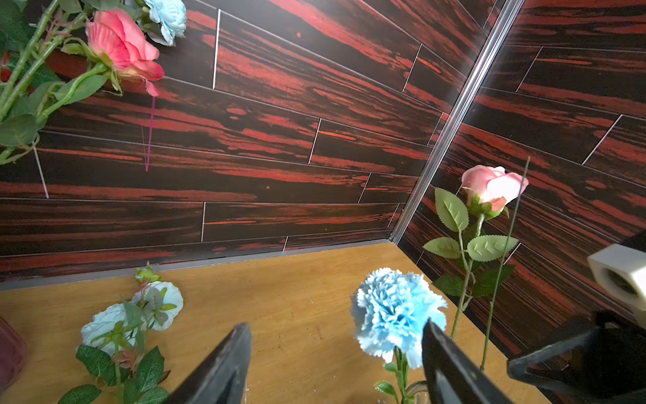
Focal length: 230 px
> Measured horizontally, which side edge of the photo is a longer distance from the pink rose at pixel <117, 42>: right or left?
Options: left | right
right
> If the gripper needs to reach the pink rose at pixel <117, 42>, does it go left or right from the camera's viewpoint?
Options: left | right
left
